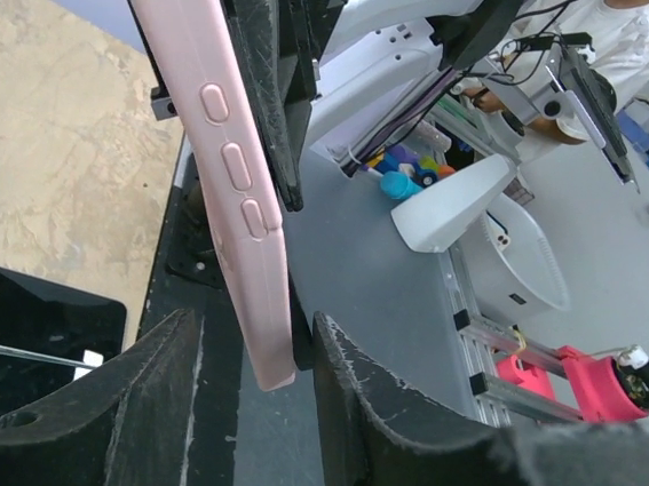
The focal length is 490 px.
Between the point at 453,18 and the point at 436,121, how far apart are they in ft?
2.850

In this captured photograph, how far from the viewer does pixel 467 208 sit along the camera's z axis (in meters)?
0.826

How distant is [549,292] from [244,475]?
0.969 meters

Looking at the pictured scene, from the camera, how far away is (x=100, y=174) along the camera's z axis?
0.532 meters

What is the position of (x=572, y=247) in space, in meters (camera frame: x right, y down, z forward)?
(1.161, 0.021, 2.421)

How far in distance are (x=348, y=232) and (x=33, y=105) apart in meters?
0.468

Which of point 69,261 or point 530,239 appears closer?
point 69,261

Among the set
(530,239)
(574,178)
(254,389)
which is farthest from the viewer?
(574,178)

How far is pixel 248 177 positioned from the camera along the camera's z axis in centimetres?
9.4

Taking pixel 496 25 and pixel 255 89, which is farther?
pixel 496 25

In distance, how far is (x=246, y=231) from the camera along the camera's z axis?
0.103m

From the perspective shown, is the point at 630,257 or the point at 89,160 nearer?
the point at 89,160

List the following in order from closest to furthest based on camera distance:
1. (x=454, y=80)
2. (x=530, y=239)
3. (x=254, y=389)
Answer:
1. (x=254, y=389)
2. (x=454, y=80)
3. (x=530, y=239)

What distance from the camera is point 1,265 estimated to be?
0.405m

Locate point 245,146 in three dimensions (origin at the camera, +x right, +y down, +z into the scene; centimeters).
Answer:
(-1.5, -1.8, 8.9)

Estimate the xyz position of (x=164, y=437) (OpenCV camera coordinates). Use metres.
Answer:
(-0.034, 0.042, 0.102)

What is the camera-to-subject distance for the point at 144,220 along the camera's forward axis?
0.539 meters

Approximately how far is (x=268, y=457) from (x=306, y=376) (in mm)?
109

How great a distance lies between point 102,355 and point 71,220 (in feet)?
0.490

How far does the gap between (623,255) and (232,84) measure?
2536mm

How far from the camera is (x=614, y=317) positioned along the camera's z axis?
2167 millimetres

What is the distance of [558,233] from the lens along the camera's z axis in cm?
249.9

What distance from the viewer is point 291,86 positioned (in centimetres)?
21.1
